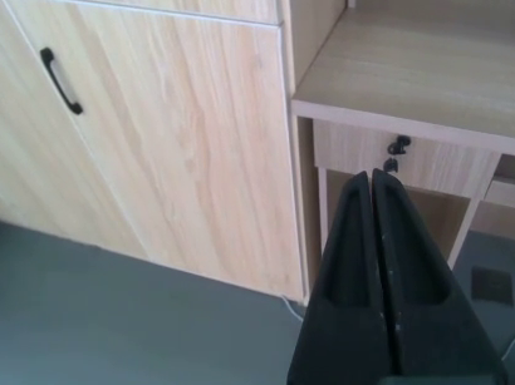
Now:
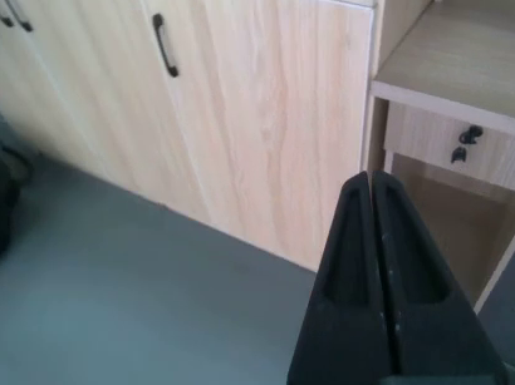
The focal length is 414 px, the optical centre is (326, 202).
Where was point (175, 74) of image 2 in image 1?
[78, 111]
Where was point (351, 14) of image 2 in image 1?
[257, 34]
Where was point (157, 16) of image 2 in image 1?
[46, 51]
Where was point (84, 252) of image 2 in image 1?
[8, 311]
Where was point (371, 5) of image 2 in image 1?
[277, 23]
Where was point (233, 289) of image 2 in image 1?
[181, 325]
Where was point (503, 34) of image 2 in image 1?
[420, 36]
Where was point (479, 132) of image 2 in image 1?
[407, 141]
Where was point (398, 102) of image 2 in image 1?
[322, 119]
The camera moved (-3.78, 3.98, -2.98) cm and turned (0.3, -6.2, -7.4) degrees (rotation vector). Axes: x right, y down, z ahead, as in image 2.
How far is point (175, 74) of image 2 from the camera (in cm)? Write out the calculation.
Same point in image 1: (78, 111)
Lens distortion: small
Corrected for the turn = (78, 111) rotated by (-0.3, 6.2, 7.4) degrees = (148, 91)
Shift in x = 148 - 175 = -27 px
Pixels from centre = 148 - 326 = -178 px
Depth = (focal length * move right - pixels from centre * move ahead) / shift = (414 * (-3.78) - (-178) * (-2.98)) / (-27) = (-1564.92 - 530.44) / (-27) = -2095.36 / (-27) = 77.6 cm
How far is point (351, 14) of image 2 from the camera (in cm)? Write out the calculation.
Same point in image 1: (257, 34)
Lens distortion: small
Corrected for the turn = (257, 34) rotated by (-0.3, 6.2, 7.4) degrees = (324, 34)
Shift in x = 324 - 351 = -27 px
Pixels from centre = 324 - 326 = -2 px
Depth = (focal length * move right - pixels from centre * move ahead) / shift = (414 * (-3.78) - (-2) * (-2.98)) / (-27) = (-1564.92 - 5.96) / (-27) = -1570.88 / (-27) = 58.2 cm
